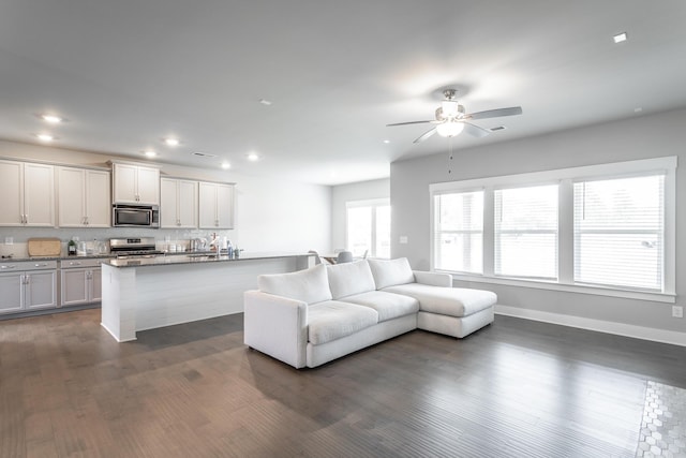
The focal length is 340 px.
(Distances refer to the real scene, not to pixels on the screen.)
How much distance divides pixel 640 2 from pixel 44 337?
21.3ft

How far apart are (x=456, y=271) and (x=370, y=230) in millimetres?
3615

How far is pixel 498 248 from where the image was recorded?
5457 millimetres

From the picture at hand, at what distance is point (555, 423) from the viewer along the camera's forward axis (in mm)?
2312

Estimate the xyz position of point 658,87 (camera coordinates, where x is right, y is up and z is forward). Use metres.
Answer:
(3.12, 1.40, 3.35)

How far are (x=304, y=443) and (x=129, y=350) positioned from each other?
266 cm

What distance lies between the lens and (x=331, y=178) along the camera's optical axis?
8.83 meters

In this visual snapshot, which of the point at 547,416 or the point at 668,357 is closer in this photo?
the point at 547,416

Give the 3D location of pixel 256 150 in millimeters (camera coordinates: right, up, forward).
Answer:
(-1516, 1375, 5941)

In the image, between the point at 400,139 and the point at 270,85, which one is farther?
the point at 400,139

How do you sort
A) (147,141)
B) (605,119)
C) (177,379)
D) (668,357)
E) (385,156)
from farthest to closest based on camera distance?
1. (385,156)
2. (147,141)
3. (605,119)
4. (668,357)
5. (177,379)

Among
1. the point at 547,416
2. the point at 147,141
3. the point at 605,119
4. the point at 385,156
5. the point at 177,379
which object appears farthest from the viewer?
the point at 385,156

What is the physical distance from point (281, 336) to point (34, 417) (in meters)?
1.83

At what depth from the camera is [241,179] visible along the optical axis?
8.17 metres

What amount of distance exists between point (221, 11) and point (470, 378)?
346cm

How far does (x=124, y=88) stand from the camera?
11.0ft

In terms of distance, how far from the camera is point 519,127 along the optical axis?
4617mm

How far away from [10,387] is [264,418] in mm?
2256

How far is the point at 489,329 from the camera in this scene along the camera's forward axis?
14.9ft

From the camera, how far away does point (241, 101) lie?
3.72 m

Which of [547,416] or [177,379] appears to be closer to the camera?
[547,416]

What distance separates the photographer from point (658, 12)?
220 centimetres

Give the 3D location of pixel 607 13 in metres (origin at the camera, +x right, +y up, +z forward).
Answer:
(1.73, 1.41, 2.21)
